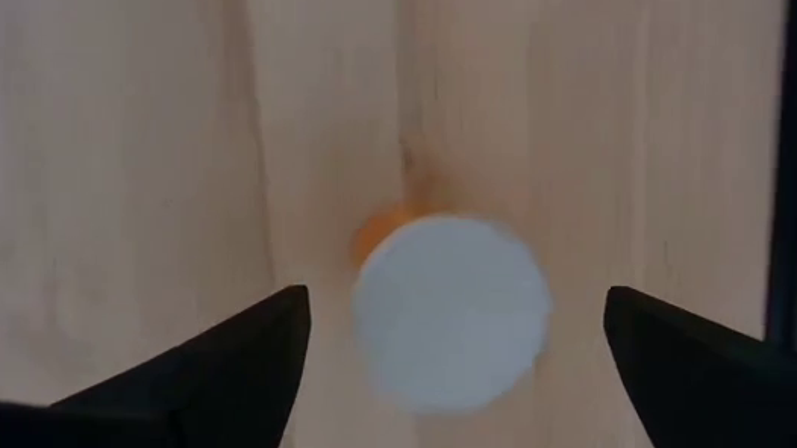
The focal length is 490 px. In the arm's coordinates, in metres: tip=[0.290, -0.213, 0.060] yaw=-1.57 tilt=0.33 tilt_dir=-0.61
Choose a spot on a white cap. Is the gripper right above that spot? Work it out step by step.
White cap: at (452, 347)
Spot straight below the gripper: (461, 309)
Gap right in the picture ~ -0.002 m
Gap up in the picture ~ -0.009 m
Picture right, in the arm's axes = (cos(yaw), sin(yaw)) = (cos(-1.57), sin(-1.57)) = (0.001, -1.000)
Picture up, in the arm's axes = (-sin(yaw), cos(yaw)) = (1.000, 0.001)
Move = gap right * picture right + gap up * picture up = -0.002 * (0.001, -1.000) + (-0.009) * (1.000, 0.001) = (-0.009, 0.002) m
Target = tip + move = (0.290, -0.213) + (-0.009, 0.002) = (0.281, -0.211) m
Length of the move = sqrt((-0.009)**2 + 0.002**2) = 0.009 m
Lined up (within 0.02 m)? 0.009 < 0.02, so yes
